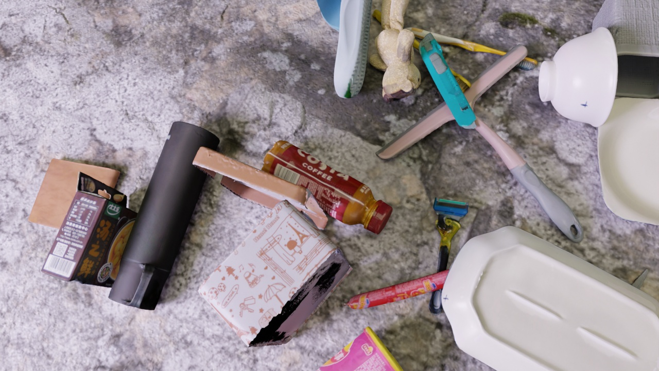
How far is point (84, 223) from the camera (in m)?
0.579
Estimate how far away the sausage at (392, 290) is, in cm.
57.0
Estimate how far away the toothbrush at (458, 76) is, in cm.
66.6
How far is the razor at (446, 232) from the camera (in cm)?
58.4
